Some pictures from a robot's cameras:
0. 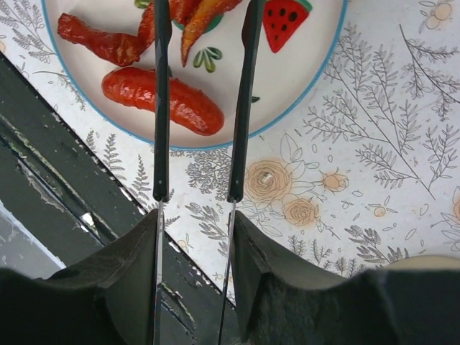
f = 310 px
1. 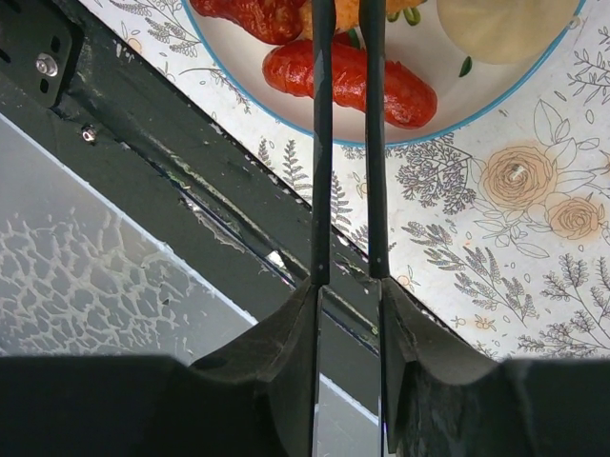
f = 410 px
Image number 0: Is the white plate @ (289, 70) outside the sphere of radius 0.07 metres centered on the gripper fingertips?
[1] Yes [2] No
1
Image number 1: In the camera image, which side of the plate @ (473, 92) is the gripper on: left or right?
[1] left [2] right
1
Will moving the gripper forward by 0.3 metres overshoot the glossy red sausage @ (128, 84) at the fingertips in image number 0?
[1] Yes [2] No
1
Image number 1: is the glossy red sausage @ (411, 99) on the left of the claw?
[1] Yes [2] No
2
